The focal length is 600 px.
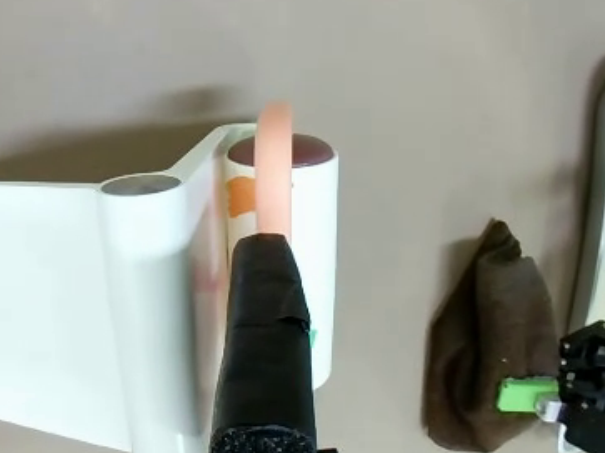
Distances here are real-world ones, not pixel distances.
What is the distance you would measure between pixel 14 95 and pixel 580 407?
34.2cm

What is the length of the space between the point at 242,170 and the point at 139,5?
0.272 ft

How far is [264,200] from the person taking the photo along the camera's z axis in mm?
177

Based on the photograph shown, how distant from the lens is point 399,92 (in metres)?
0.309

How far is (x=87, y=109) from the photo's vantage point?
222mm

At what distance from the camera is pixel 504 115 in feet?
1.188

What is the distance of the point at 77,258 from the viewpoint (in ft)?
0.597

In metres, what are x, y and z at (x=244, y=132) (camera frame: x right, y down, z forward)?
(-0.023, -0.039, 0.250)

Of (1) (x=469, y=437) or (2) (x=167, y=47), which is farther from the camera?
(1) (x=469, y=437)

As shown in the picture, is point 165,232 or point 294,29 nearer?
point 165,232

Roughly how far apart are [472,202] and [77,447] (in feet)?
0.866

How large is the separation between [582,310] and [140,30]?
1.309 ft

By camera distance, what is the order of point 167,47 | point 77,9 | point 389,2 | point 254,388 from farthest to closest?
point 389,2, point 167,47, point 77,9, point 254,388

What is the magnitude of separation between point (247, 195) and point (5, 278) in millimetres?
89

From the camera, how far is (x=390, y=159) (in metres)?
0.318

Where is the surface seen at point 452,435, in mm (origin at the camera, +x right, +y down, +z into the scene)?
(108, 142, 397)

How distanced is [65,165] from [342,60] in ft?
0.452

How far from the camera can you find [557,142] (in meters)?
0.402

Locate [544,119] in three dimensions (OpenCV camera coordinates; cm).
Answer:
(16.4, -7.5, 38.7)

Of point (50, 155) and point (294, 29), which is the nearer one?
point (50, 155)

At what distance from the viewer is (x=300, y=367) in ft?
0.377

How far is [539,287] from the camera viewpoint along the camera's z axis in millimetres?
362

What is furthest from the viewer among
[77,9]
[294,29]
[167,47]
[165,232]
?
[294,29]
